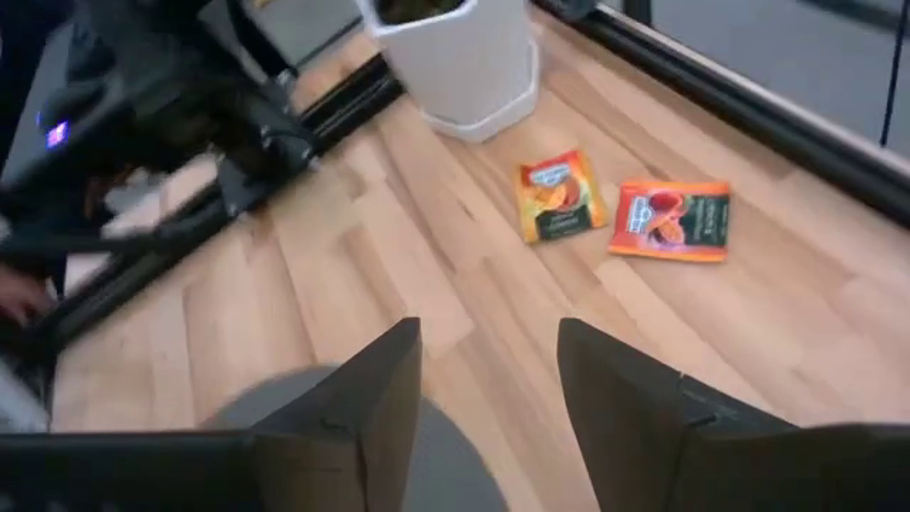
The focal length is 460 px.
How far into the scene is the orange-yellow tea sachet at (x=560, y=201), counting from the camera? 37.9 cm, roughly.
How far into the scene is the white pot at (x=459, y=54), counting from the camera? 36.6 cm, roughly.
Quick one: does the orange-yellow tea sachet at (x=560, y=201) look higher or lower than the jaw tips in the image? The orange-yellow tea sachet at (x=560, y=201) is higher in the image.
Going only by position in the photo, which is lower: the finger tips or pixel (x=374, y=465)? In the photo, pixel (x=374, y=465) appears lower than the finger tips.
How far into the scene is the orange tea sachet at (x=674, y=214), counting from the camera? 33.3 cm, roughly.
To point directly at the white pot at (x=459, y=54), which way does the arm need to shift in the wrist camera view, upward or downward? Move up in the image.
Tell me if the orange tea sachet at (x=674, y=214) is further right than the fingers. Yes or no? Yes.
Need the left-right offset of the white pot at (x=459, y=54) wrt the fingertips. Just about 0.4 cm to the left.
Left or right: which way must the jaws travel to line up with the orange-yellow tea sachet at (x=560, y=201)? Going by the photo, right.
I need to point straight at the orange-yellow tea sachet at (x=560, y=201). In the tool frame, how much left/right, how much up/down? Move the gripper 7.9 cm to the right and 3.4 cm down.
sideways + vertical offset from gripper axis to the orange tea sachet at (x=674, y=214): The in-plane displacement from the gripper axis to the orange tea sachet at (x=674, y=214) amounts to 15.1 cm to the right and 3.1 cm down.
